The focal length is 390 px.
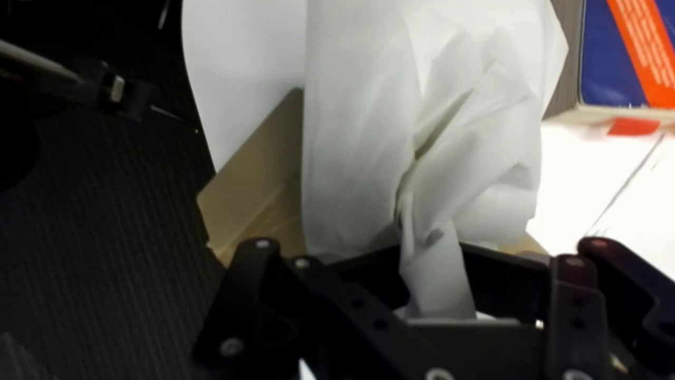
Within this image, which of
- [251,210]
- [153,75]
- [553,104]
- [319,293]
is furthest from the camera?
[153,75]

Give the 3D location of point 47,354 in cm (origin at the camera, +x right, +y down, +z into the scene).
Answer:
(-86.2, 47.9, 114.2)

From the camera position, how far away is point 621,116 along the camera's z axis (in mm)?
239

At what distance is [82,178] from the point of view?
3.676 ft

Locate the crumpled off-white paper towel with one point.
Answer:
(463,158)

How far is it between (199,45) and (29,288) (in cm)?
124.3

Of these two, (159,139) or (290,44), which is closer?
(290,44)

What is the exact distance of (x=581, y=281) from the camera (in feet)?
0.33

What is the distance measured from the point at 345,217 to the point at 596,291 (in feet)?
0.24

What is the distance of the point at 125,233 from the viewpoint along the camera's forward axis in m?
1.11

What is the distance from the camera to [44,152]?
44.37 inches

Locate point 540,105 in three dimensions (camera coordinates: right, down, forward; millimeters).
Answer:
(70, -30, 135)

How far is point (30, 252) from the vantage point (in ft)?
3.73

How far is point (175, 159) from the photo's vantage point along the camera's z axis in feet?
3.62

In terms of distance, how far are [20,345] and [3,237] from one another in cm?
32.7

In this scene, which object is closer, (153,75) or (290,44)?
(290,44)

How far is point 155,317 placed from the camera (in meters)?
1.11

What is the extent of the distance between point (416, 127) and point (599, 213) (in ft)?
0.72
